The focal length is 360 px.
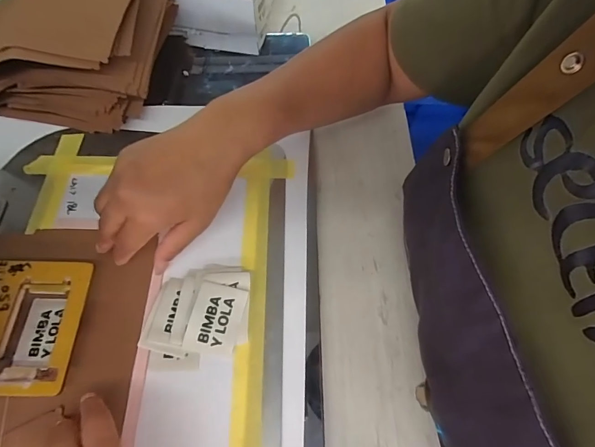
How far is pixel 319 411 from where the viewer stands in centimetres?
28.3

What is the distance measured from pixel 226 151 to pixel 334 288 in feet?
0.528

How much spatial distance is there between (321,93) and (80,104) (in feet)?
0.832

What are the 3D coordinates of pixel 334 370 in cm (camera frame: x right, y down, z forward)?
(3.1, 12.6, 31.2)

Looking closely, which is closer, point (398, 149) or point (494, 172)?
point (494, 172)

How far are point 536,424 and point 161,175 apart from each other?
10.33 inches

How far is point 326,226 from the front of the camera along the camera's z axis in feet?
1.224

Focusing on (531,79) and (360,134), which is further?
(360,134)

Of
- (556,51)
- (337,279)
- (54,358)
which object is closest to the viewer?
(556,51)

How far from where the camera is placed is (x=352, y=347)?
1.052 feet

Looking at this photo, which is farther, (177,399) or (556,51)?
(177,399)

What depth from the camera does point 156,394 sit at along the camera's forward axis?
0.927 feet

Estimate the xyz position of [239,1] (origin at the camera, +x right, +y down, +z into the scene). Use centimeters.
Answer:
(-7.3, -27.8, 45.3)

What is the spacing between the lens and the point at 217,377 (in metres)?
0.290

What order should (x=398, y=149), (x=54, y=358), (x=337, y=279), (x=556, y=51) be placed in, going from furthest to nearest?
(x=398, y=149) → (x=337, y=279) → (x=54, y=358) → (x=556, y=51)

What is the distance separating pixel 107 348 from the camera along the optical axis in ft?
0.984

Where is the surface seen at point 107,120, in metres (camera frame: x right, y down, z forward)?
(-0.205, -0.111, 0.384)

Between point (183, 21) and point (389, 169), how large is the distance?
0.347 m

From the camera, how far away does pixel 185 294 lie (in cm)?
31.2

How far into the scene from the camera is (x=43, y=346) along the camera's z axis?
29.5cm

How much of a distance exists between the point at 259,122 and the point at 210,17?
28.2 centimetres

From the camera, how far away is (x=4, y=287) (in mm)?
297

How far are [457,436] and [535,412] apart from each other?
0.064 meters
